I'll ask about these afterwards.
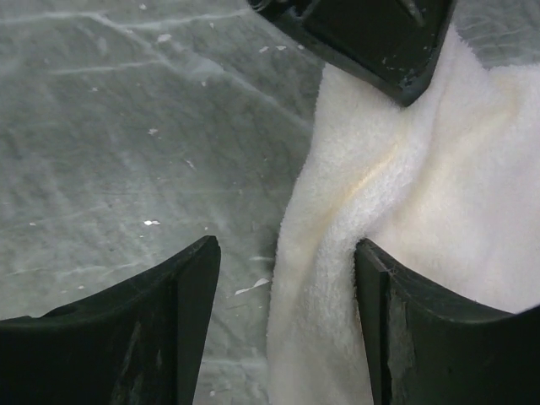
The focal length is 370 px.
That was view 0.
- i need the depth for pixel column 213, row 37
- About 7.5 inches.
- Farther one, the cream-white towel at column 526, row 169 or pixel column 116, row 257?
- Pixel column 116, row 257.
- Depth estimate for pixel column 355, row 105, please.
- About 5.4 inches.
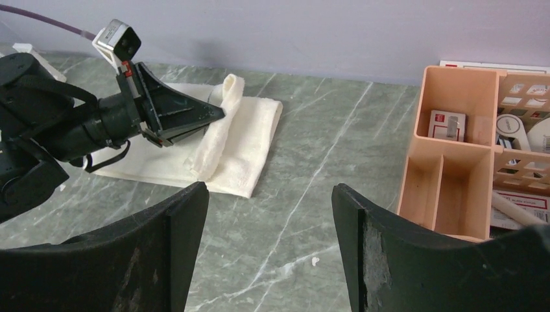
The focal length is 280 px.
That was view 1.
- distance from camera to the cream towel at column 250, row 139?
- About 15.8 inches.
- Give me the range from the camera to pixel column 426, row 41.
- About 12.8 inches.
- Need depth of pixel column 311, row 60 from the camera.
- About 16.2 inches.
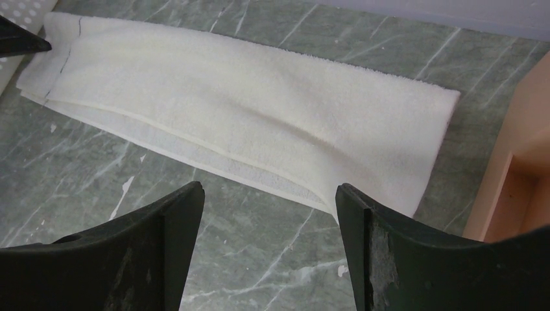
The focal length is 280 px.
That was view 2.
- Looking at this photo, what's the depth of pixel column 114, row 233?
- About 3.2 inches.
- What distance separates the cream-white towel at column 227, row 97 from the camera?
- About 12.6 inches.
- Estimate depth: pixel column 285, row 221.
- About 10.5 inches.
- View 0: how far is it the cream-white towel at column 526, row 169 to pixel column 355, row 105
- About 3.4 inches.
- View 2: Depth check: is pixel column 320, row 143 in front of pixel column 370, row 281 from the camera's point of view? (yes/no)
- No.
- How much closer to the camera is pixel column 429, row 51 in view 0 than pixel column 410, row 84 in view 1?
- 10.3 inches.
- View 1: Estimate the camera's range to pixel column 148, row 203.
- About 16.2 inches.
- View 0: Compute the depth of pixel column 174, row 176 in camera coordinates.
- About 7.6 inches.
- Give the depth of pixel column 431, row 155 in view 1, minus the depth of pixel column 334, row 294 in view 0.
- 5.1 inches.
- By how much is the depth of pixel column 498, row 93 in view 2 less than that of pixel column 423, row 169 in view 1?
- 2.7 inches.
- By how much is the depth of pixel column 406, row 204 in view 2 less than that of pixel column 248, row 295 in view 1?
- 3.3 inches.
